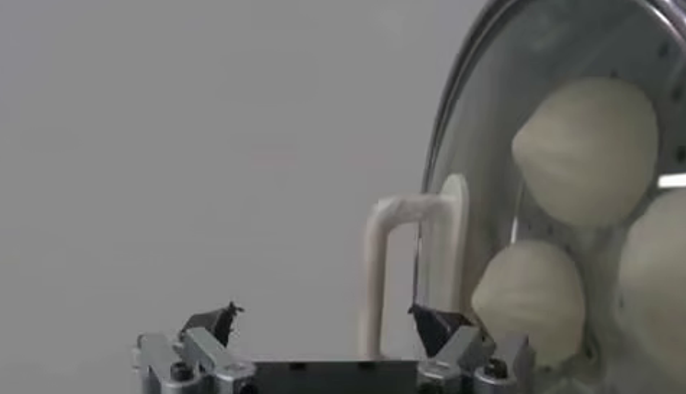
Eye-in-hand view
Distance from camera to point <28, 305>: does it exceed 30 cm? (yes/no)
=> Yes
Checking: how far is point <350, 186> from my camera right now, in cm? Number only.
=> 58.4
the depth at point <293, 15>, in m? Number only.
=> 0.595
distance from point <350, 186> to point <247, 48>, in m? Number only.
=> 0.213
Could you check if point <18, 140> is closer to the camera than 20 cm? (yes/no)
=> No
